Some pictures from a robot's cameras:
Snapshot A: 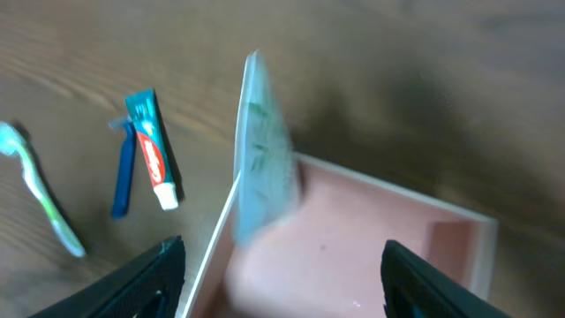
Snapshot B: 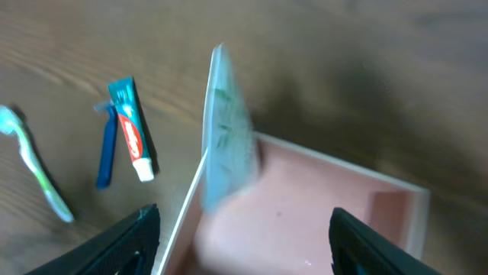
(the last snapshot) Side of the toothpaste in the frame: left.
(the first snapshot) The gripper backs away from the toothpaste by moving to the right.
